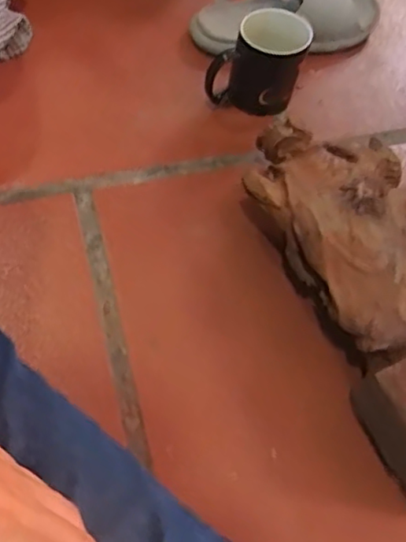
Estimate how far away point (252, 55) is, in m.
0.688
